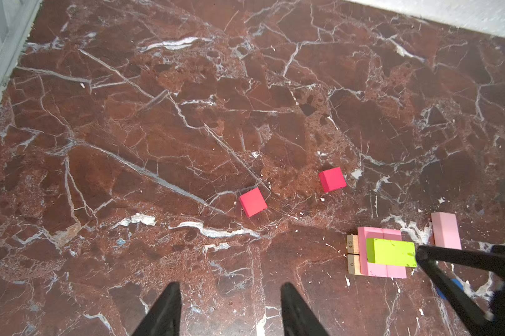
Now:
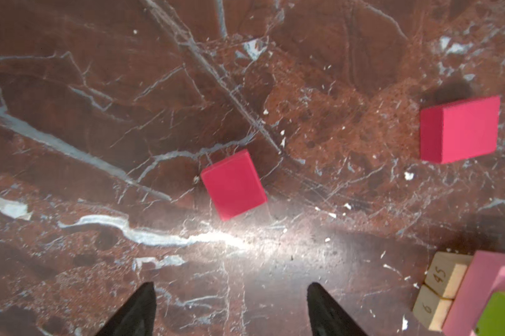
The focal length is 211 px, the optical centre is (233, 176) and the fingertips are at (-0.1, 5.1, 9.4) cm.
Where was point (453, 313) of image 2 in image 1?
[361, 261]
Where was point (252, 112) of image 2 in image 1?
[256, 175]
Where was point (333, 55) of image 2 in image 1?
[282, 156]
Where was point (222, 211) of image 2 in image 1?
[249, 212]
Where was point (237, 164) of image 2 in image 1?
[254, 192]
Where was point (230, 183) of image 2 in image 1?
[252, 200]
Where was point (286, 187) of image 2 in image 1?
[273, 205]
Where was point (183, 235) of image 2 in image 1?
[229, 230]
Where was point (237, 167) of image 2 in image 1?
[254, 194]
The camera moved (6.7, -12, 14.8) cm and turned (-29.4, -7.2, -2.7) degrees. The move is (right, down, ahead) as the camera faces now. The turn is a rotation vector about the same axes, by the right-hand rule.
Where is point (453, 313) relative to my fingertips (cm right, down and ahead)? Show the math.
Same point in image 1: (361, 261)
Lens distortion: small
Corrected for the turn = (361, 261) rotated by (29.4, 7.2, 2.7) degrees = (387, 157)
Shift in y = 157 - 313 = -156 px
Pixels from centre = 157 - 176 = -19 px
Depth = (focal length * move down - pixels from centre * move ahead) / shift = (211 * (-12) - (-19) * 14.8) / (-156) = (-2532 - (-281.2)) / (-156) = -2250.8 / (-156) = 14.4 cm
Right of the camera ~ 15.1 cm
Down from the camera ~ 8.8 cm
From the fingertips = (right, down, depth) - fingertips = (15.1, 8.8, 14.4) - (-0.1, 5.1, 9.4) = (15.2, 3.7, 5.0) cm
Between the fingers? no
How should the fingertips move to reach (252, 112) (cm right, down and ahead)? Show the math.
Same point in image 1: (256, 175)
Lens distortion: small
Corrected for the turn = (256, 175) rotated by (29.4, 7.2, 2.7) degrees = (293, 56)
Shift in y = 56 - 112 = -56 px
Pixels from centre = 56 - 176 = -120 px
Depth = (focal length * move down - pixels from centre * move ahead) / shift = (211 * (-12) - (-120) * 14.8) / (-56) = (-2532 - (-1776)) / (-56) = -756 / (-56) = 13.5 cm
Right of the camera ~ 1.2 cm
Down from the camera ~ -3.8 cm
From the fingertips = (right, down, depth) - fingertips = (1.2, -3.8, 13.5) - (-0.1, 5.1, 9.4) = (1.3, -8.9, 4.1) cm
Between the fingers? no
